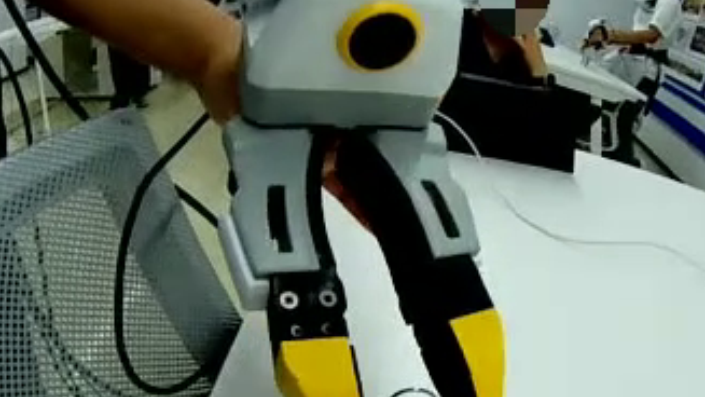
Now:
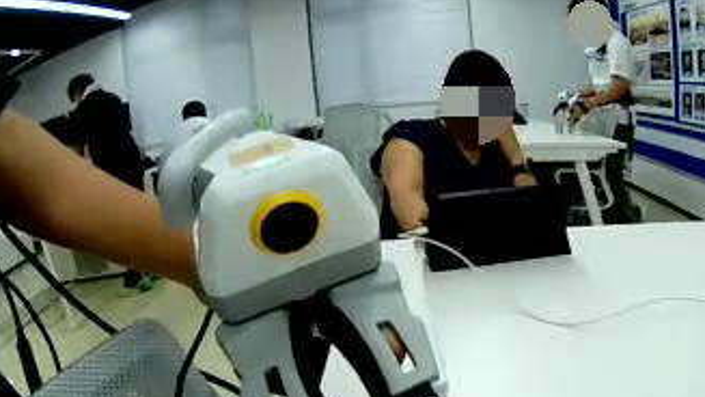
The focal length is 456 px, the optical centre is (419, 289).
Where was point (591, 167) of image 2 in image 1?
[606, 107]
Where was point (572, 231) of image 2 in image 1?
[578, 153]
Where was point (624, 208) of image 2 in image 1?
[625, 156]
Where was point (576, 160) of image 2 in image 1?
[593, 96]
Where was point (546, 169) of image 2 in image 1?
[564, 91]
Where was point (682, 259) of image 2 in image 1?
[678, 217]
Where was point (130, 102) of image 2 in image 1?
out of view
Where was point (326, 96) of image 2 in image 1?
out of view
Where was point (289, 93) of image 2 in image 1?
out of view
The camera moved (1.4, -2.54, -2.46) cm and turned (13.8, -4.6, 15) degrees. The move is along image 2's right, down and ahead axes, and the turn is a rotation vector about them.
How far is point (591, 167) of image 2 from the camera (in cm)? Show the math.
In image 1: (606, 107)
Lens distortion: too large to triangulate
Estimated depth ≈ 231.5 cm
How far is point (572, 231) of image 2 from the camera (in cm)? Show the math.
In image 1: (578, 153)
Lens distortion: too large to triangulate
Estimated depth ≈ 80.7 cm
